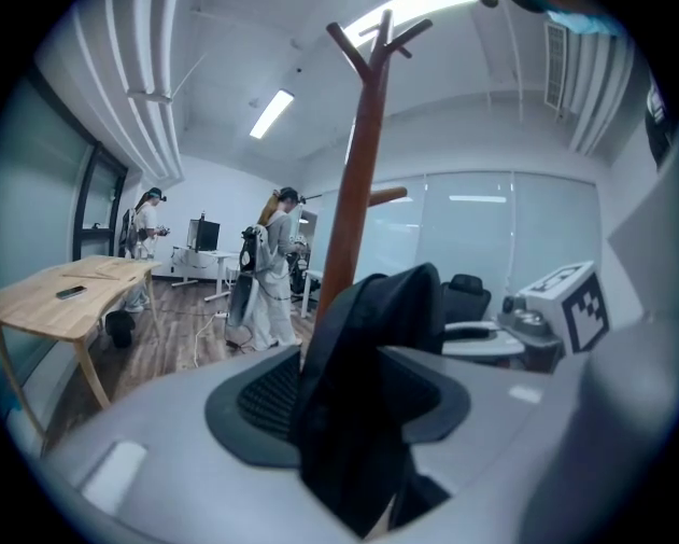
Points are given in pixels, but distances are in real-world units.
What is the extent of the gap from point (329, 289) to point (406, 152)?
3027 mm

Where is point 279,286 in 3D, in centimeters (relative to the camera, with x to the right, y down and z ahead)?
(-56.3, 13.2, 146.2)

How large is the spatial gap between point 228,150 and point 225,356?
13.397 feet

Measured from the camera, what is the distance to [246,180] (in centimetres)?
319.0

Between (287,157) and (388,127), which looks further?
(287,157)

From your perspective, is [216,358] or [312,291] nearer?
[216,358]

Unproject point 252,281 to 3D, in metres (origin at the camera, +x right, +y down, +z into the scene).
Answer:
(-0.729, 0.083, 1.263)

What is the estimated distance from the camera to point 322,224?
3.479 meters

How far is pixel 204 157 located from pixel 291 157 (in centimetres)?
214.6

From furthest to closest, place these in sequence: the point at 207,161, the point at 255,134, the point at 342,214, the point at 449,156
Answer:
the point at 207,161 > the point at 255,134 > the point at 449,156 > the point at 342,214

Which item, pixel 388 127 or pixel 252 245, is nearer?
pixel 252 245

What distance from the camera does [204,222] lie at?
7.070 ft

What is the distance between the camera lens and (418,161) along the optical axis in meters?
2.055

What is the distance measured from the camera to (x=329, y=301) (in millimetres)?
163

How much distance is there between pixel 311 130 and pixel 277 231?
9.580 feet

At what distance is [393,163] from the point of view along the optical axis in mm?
2343

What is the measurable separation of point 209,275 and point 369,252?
11.034 feet

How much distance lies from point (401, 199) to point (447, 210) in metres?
0.697

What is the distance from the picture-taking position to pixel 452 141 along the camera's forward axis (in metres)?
1.666

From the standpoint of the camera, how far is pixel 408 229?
7.111 ft

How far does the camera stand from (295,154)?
3.609m

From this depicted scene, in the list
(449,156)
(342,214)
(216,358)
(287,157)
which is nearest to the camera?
(342,214)

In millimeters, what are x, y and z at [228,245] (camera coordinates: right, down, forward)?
(-2511, -605, 3235)
